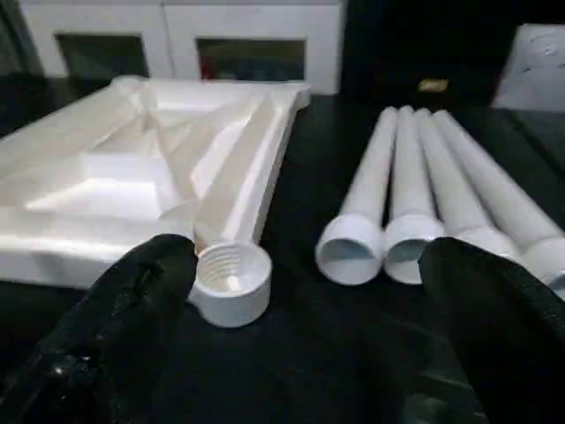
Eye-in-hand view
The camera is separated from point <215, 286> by 25.5 centimetres.
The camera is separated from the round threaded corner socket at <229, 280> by 26.5 centimetres.
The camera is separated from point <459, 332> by 8.4 centimetres.
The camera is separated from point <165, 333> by 8.1 centimetres.
